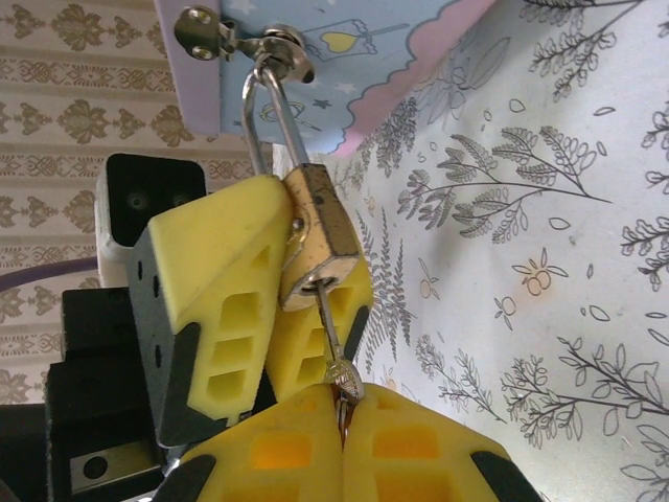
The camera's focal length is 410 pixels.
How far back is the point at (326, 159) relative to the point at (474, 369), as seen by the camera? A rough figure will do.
18 cm

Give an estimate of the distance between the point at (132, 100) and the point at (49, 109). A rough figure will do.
12 cm

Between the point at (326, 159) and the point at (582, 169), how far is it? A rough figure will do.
24 cm

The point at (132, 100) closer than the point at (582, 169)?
nope

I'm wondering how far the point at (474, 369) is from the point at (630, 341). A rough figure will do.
6 cm

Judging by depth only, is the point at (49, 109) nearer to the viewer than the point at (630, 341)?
nope

